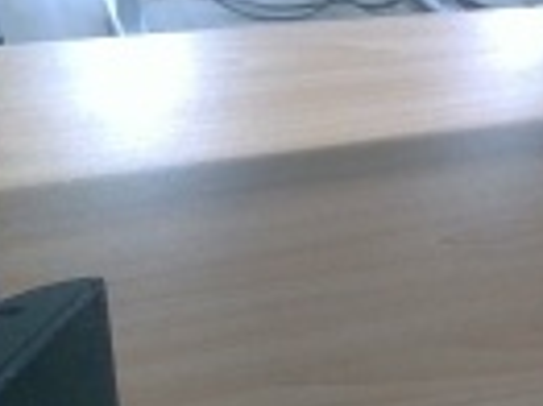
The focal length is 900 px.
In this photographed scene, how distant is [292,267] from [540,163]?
0.122 m

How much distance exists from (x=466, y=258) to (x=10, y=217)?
5.86 inches

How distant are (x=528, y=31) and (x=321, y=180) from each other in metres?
0.192

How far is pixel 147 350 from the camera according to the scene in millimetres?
255

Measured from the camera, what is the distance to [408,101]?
38.7 centimetres

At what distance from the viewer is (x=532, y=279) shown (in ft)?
0.930

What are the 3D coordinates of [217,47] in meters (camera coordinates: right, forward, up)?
(-0.022, 0.425, 0.070)

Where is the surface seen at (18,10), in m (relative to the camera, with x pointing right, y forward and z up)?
(-0.523, 2.058, 0.406)

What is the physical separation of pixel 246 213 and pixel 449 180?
79 mm

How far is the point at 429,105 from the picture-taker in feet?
1.266

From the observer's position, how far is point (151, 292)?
0.276 m

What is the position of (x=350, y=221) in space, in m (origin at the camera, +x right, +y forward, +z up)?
(0.028, 0.310, -0.006)

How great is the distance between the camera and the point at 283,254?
293mm

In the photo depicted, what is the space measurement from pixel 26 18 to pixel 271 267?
1845 millimetres

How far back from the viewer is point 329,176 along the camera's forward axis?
33.5cm

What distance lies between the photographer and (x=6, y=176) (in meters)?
0.329

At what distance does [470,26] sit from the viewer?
0.461 metres

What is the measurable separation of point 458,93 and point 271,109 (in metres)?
0.085
